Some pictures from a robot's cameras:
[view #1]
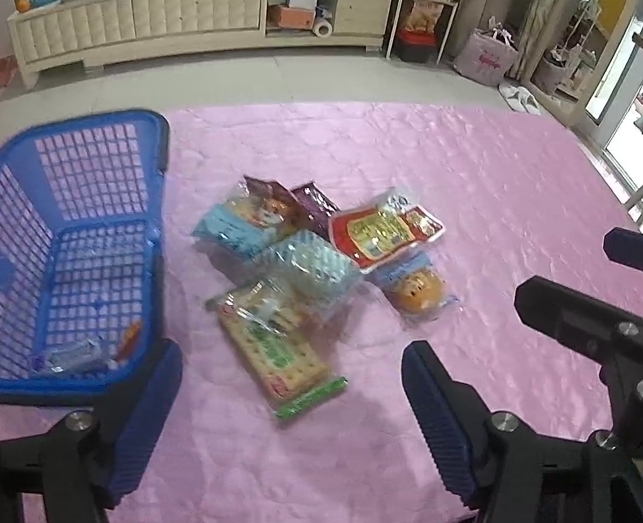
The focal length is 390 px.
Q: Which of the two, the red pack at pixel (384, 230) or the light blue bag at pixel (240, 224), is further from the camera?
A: the red pack
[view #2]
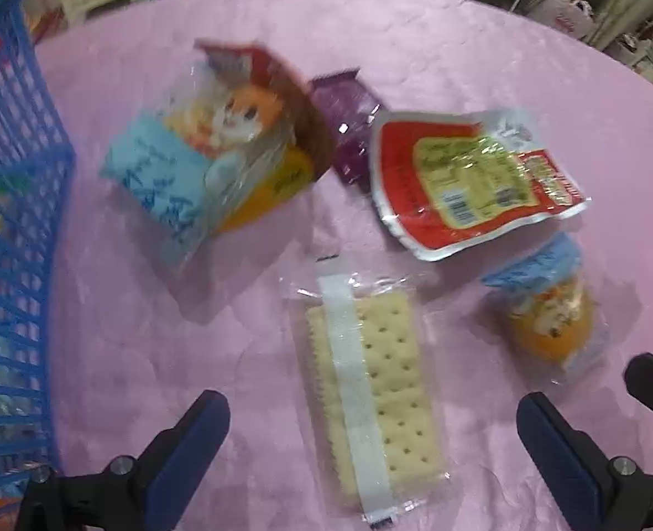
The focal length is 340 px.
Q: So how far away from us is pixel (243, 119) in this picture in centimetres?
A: 11.2 cm
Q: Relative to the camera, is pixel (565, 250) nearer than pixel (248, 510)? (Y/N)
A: N
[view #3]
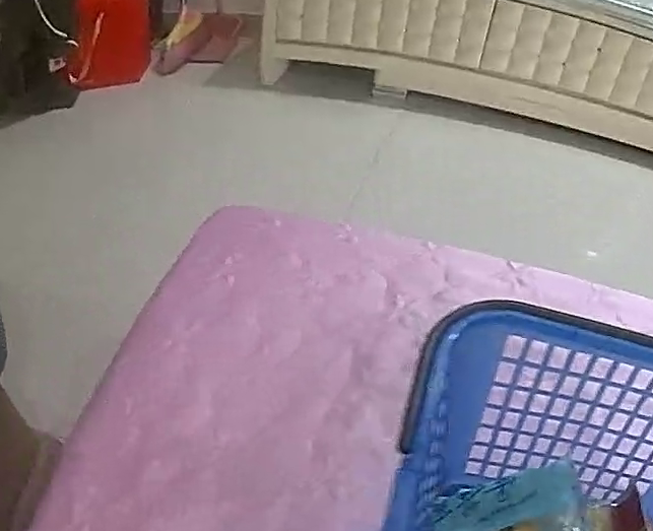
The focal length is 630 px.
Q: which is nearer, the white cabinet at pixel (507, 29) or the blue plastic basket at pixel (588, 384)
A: the blue plastic basket
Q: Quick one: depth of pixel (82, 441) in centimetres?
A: 37.9 cm
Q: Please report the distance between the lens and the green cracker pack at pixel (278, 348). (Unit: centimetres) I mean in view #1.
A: 32.1 cm
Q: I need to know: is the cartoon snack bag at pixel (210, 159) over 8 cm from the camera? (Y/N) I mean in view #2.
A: Y
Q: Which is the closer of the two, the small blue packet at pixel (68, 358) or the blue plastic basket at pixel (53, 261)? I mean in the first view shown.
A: the small blue packet
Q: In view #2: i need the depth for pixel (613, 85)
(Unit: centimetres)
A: 25.9 cm
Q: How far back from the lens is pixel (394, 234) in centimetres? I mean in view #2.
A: 15.3 cm
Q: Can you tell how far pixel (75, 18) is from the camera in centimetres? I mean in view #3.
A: 158.0 cm
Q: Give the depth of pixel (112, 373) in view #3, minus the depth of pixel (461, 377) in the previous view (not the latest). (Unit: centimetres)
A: 29.0 cm
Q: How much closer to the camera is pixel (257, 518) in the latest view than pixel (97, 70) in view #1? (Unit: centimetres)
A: 98.9 cm
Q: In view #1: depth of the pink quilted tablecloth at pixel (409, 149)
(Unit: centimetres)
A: 53.7 cm
